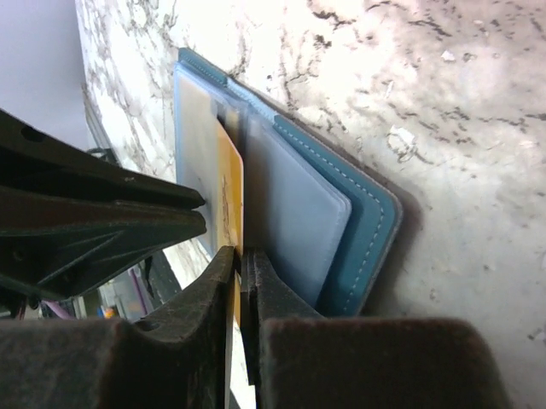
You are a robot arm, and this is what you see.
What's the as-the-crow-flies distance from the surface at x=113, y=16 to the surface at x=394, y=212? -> 335 mm
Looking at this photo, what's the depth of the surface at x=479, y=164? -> 75 mm
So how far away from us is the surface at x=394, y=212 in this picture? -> 88 mm
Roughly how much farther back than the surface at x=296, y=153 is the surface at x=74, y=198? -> 47 mm
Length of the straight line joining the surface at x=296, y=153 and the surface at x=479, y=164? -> 55 mm
